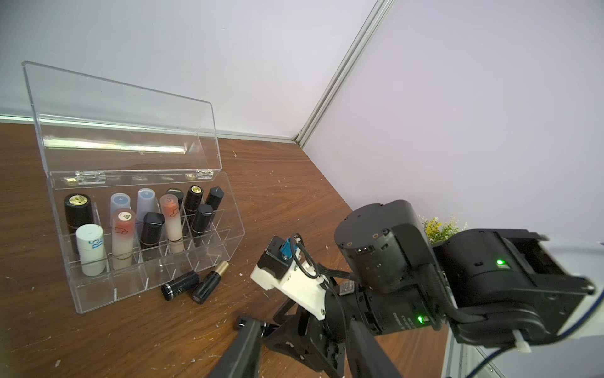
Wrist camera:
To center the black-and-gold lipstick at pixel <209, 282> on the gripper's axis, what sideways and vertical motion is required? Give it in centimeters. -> 12.8 centimeters to the left, then 13.2 centimeters down
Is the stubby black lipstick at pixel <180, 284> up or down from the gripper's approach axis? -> down
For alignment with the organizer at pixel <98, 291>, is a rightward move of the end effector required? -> nope
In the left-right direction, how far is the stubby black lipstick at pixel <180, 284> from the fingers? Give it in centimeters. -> 15.8 centimeters to the left
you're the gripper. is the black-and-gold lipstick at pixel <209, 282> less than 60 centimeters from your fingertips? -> yep
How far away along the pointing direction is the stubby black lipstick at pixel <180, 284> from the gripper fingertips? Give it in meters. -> 0.140 meters
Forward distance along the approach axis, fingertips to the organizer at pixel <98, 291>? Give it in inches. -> 4.3 inches
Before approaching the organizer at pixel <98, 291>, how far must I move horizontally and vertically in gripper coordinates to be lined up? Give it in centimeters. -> 22.9 centimeters to the left, then 9.9 centimeters down
